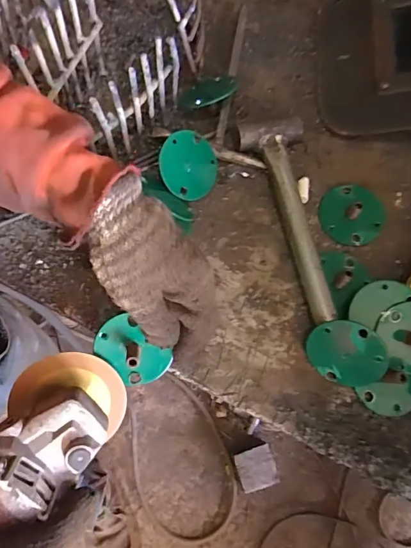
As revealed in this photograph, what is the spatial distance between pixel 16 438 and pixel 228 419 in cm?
91.6

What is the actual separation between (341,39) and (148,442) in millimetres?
1028

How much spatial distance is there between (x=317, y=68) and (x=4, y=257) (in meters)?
0.41

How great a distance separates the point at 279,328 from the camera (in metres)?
0.40

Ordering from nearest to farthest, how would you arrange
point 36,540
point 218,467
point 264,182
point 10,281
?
point 36,540 < point 10,281 < point 264,182 < point 218,467

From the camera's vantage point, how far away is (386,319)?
384mm

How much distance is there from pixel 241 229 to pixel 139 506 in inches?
37.28

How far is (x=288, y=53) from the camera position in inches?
19.69

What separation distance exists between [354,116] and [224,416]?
2.949ft

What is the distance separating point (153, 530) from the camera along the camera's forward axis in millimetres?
1071

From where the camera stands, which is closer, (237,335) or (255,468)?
(237,335)

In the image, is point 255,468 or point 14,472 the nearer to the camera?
point 14,472

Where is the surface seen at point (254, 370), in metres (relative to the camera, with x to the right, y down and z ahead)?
(0.046, 0.090, 0.388)

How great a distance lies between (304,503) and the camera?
1095mm

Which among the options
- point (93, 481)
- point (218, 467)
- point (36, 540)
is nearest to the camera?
point (36, 540)

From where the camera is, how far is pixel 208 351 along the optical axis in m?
0.39

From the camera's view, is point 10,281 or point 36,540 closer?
point 36,540

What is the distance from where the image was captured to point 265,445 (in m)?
1.07

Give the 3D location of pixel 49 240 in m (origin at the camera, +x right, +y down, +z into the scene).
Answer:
(-0.152, -0.033, 0.406)

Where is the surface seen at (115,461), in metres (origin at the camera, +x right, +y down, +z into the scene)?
(-0.241, 0.502, 1.115)

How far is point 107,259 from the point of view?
1.003ft

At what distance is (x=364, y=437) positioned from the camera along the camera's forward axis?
364 mm

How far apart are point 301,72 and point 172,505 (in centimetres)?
105.5
